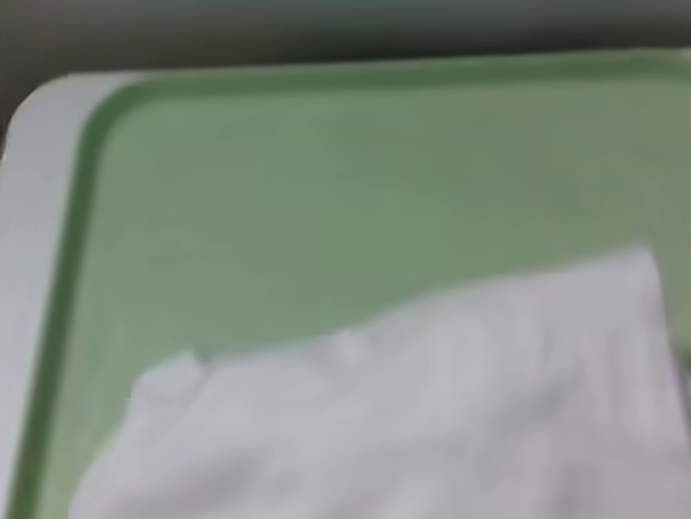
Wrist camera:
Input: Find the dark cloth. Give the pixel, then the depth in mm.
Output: Not in view
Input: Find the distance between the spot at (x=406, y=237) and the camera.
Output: 491 mm
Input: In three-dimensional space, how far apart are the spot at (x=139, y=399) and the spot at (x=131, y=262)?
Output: 74 mm
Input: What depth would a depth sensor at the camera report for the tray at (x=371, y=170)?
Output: 516 mm
